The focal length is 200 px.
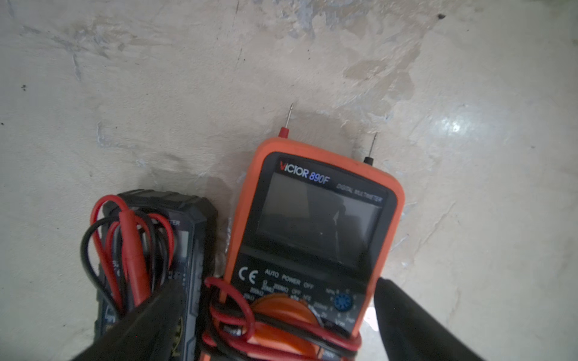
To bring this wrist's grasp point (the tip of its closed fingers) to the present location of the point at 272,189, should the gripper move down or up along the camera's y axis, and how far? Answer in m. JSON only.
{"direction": "up", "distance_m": 0.044}

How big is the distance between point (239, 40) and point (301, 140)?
0.076m

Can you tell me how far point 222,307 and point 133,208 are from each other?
73 millimetres

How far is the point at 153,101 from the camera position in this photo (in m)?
0.141

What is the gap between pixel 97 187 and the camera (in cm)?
14.5

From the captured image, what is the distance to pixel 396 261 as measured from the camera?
5.56 inches

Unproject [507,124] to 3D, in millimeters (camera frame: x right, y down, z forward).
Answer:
(153, -31, 135)

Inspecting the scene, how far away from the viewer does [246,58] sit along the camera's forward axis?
138 millimetres

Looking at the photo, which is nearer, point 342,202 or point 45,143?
point 342,202

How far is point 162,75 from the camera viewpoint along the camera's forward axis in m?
0.140

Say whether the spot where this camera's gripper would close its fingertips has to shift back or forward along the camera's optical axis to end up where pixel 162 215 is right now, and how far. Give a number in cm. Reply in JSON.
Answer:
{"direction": "forward", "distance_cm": 2.3}

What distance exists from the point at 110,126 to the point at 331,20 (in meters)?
0.168

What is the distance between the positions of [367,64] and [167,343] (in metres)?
0.179

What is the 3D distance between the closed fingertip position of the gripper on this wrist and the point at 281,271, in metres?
0.008

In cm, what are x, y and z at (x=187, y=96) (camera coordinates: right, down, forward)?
(-6.4, -5.1, 14.0)

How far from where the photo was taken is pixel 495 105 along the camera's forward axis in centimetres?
13.5

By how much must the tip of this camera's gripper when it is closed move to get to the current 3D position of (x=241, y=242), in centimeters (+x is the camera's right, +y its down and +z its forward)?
(-1.9, -1.9, 0.7)

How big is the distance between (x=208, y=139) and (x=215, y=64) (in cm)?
4.8

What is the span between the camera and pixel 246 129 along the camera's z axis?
0.460ft

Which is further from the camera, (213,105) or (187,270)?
(213,105)

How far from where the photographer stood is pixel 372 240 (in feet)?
0.331

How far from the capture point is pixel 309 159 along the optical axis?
0.331 ft

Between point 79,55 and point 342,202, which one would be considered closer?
point 342,202

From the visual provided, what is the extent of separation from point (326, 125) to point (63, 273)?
0.711 feet

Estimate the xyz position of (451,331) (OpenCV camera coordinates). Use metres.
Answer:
(0.122, 0.103, 0.142)
